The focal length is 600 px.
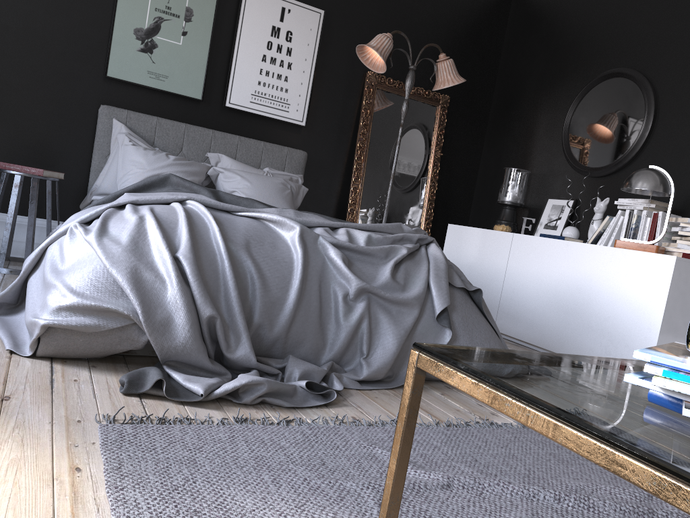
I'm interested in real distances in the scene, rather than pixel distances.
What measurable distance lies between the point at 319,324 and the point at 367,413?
1.80ft

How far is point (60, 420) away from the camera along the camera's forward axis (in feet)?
5.88

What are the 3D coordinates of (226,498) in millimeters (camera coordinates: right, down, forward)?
(-295, 568, 1490)

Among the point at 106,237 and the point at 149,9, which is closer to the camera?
the point at 106,237

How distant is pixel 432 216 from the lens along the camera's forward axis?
244 inches

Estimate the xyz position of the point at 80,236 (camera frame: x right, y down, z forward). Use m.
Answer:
(-1.14, -0.15, 2.57)

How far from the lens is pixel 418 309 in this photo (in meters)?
2.96

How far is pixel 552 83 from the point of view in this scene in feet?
18.8

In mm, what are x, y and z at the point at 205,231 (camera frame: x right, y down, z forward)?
(-624, -175, 2668)

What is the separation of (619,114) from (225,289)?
396 cm

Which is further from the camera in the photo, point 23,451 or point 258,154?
point 258,154

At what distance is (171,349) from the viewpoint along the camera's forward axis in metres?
2.30

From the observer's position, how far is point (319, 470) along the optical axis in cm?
175

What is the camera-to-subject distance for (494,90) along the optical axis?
6.48 metres

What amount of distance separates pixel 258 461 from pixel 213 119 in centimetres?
405

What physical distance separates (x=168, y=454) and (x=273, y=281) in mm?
1119

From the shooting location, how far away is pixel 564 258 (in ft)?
14.8

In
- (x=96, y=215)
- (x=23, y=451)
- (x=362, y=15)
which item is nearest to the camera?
(x=23, y=451)

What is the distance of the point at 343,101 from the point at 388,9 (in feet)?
3.29

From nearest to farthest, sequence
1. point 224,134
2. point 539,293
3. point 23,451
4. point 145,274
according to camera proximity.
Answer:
point 23,451 < point 145,274 < point 539,293 < point 224,134

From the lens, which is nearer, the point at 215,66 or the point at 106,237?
the point at 106,237

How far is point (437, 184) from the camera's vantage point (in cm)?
635

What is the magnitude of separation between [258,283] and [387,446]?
958mm
